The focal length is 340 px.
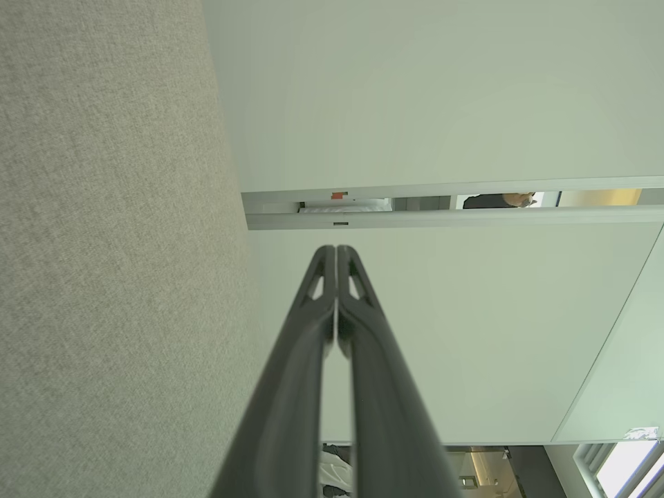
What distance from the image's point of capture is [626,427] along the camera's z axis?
1229mm

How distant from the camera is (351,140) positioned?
67.6 cm

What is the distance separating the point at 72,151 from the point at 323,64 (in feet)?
1.766

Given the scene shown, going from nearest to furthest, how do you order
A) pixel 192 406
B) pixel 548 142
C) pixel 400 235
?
pixel 192 406, pixel 548 142, pixel 400 235

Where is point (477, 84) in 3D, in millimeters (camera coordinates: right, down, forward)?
(267, -301, 601)

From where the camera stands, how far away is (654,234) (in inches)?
30.83

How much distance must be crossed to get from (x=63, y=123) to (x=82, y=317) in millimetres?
101

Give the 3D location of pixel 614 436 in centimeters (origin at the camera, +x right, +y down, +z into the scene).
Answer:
(105.6, 70.3, 123.9)

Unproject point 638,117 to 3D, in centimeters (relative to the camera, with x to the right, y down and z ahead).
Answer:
(58.7, -25.0, 61.7)

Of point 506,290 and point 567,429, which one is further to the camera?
point 567,429

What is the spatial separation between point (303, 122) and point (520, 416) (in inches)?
47.13

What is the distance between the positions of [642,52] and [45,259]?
0.866 m

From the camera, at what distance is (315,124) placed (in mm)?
664

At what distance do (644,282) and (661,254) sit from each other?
0.297 ft

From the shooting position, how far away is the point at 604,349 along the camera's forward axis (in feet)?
3.324

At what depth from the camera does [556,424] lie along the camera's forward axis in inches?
46.77

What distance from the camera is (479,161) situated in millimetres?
679

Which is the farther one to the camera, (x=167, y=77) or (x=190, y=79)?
(x=190, y=79)

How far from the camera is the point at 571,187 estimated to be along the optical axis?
70.0 centimetres

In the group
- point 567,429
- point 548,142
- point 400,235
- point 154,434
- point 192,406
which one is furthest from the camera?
point 567,429

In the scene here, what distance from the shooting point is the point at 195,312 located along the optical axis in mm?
293

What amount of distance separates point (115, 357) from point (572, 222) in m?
0.901
